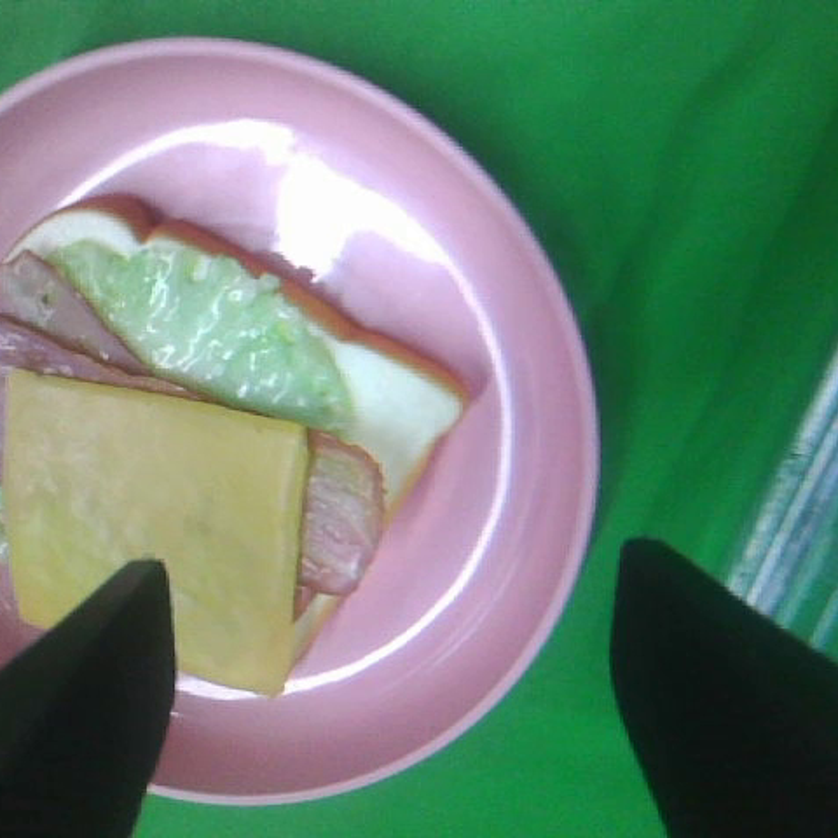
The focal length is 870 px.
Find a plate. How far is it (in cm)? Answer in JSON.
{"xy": [252, 140], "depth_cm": 24.0}
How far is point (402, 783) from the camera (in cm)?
28.0
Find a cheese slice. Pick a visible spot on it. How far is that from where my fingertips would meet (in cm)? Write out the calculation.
Where the fingertips would meet: at (380, 615), depth: about 12.0 cm
Cheese slice: at (121, 475), depth: about 23.8 cm
Ahead = object depth - fingertip depth = 23.8 - 12.0 = 11.8 cm
Right of the fingertips: about -7.0 cm
Down from the fingertips: about -0.8 cm
Total distance = sqrt(ahead^2 + right^2 + down^2) = sqrt(11.8^2 + (-7.0)^2 + (-0.8)^2) = 13.7 cm
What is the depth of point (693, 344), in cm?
24.3
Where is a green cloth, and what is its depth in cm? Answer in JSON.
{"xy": [702, 157], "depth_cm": 23.3}
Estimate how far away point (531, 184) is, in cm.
24.0
